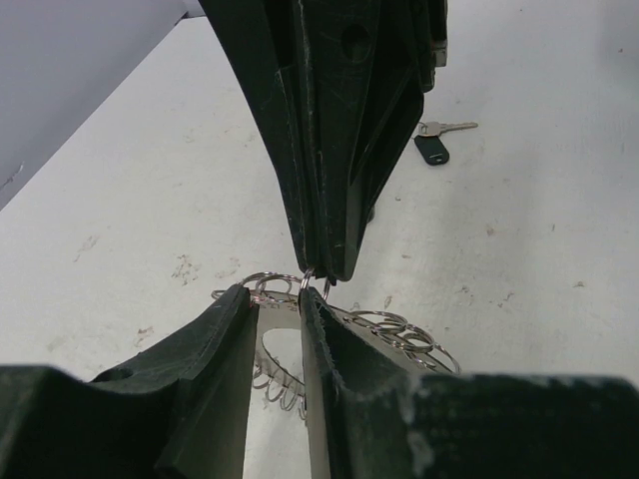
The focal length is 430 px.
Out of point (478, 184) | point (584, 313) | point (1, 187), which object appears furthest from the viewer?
point (1, 187)

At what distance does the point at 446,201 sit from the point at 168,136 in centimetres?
37.0

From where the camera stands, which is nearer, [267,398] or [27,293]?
[267,398]

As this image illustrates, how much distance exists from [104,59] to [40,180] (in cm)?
26.3

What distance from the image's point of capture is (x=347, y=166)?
13.5 centimetres

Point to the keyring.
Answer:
(388,330)

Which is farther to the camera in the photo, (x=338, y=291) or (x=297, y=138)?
(x=338, y=291)

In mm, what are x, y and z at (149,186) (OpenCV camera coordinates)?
(-201, -63, 496)

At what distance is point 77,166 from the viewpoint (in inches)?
22.46

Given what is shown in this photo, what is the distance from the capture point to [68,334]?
0.38 meters

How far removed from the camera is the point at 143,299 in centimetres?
38.7

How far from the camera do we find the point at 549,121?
1.292 feet

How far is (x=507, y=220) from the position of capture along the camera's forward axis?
34.1 cm

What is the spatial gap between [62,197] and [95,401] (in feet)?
1.93

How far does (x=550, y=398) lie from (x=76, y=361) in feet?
1.35

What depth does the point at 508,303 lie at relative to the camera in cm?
29.9

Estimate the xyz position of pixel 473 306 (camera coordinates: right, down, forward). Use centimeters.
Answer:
(10.5, 4.6, 30.4)

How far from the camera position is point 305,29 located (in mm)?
118
